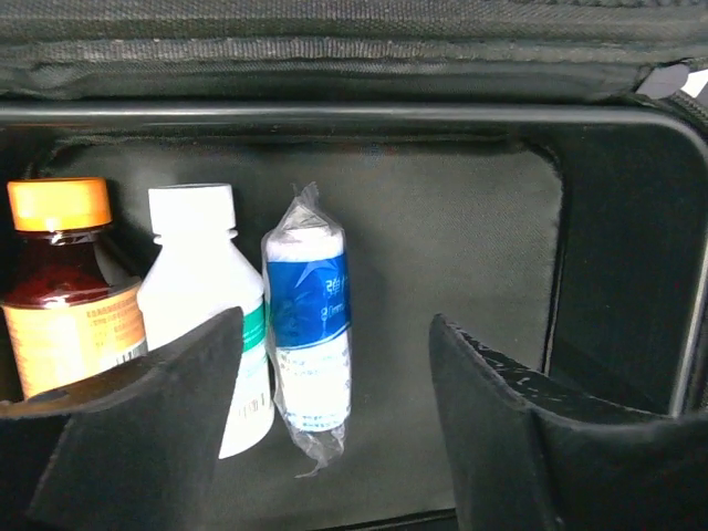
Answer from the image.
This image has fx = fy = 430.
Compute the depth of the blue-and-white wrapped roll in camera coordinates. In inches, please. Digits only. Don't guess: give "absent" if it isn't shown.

6.5

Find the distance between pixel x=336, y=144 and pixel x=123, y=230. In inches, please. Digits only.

3.7

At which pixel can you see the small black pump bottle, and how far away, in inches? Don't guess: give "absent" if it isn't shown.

absent

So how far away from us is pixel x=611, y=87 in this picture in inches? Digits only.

4.6

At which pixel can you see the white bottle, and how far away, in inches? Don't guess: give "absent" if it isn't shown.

x=205, y=299, 5.8 inches

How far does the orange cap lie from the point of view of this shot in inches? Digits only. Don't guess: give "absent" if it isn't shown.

5.5

